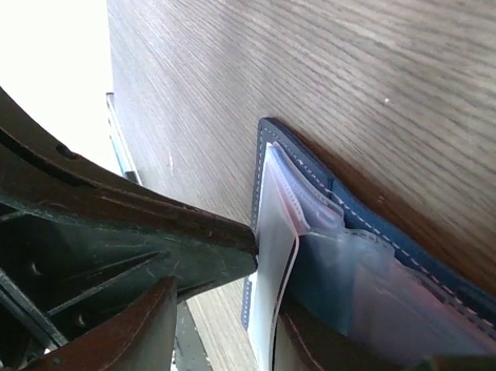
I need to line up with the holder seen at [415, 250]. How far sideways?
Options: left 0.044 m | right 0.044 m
right 0.044 m
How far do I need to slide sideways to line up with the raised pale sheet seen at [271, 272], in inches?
Right 0.7 in.
